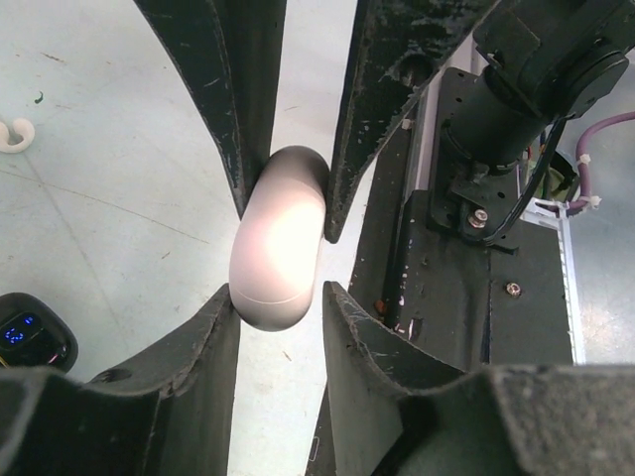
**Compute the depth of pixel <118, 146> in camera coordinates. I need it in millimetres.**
Around 289 millimetres.

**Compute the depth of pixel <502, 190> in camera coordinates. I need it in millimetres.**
Around 344 millimetres.

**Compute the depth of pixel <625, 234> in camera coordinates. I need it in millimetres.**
Around 367 millimetres.

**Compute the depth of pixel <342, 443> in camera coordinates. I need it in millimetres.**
Around 101 millimetres.

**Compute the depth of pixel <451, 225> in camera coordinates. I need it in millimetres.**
Around 314 millimetres.

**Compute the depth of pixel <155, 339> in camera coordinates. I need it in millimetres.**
Around 227 millimetres.

